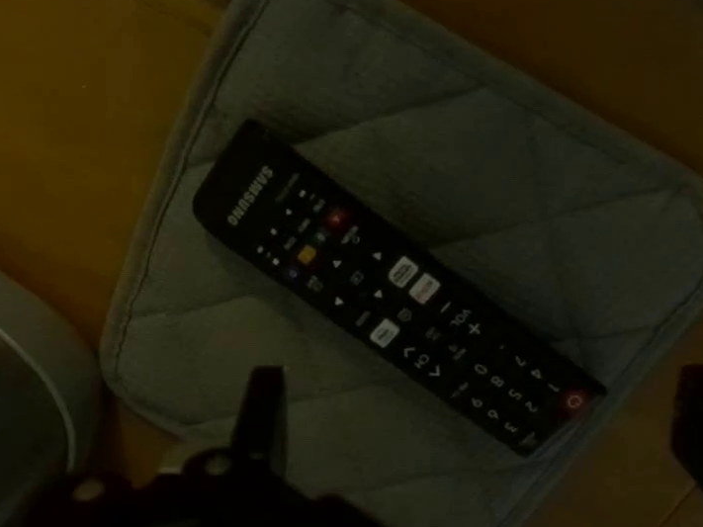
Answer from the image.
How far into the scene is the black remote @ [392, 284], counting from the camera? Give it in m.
0.268
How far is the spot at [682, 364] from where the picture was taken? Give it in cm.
30.4
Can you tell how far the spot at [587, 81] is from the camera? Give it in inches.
10.4
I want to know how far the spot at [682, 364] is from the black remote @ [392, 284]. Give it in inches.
5.3
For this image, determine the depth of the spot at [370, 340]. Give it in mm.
277
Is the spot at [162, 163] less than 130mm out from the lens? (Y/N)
N.
